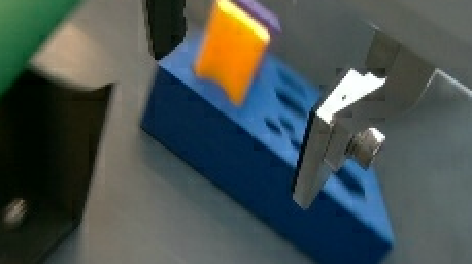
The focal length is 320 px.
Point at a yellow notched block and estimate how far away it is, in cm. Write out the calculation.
Location: (233, 44)
Edge pixels: (204, 38), (258, 63)
Size in pixels = √((258 − 204)² + (63 − 38)²) = 60 px
Actual size ≈ 5.1 cm
Distance from the camera = focal length × actual size ÷ size in pixels = 320 × 5.1 ÷ 60 = 27.2 cm
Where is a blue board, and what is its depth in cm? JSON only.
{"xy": [250, 151], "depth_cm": 27.3}
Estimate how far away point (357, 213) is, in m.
0.267
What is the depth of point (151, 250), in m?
0.211
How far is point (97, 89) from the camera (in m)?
0.160
